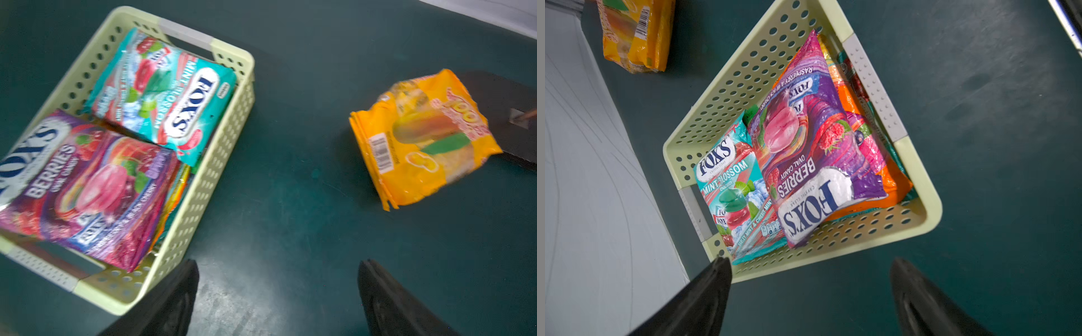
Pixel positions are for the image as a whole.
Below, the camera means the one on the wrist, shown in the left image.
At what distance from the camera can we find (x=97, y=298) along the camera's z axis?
183mm

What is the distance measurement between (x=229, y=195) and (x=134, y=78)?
200mm

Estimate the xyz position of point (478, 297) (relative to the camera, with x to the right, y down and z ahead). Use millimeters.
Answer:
(281, 170, 258)

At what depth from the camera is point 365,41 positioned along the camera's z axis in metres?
0.353

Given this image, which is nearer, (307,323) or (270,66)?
(307,323)

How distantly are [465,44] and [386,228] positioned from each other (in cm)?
36.4

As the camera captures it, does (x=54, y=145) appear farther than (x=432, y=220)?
No

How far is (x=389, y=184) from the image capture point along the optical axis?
24.5cm

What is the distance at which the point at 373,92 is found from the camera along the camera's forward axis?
1.078 ft

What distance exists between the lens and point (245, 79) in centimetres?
23.6

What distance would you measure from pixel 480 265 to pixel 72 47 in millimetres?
757

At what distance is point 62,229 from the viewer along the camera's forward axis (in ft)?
0.647

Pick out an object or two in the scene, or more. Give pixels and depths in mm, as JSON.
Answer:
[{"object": "yellow-orange candy bag", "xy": [421, 138], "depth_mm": 258}]

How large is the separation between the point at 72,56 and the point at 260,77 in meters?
0.353

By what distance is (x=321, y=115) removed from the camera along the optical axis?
1.040ft

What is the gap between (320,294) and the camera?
0.257 meters

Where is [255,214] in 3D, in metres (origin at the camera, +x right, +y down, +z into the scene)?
(-0.027, 0.070, 0.281)

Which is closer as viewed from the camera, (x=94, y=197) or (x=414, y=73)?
(x=94, y=197)
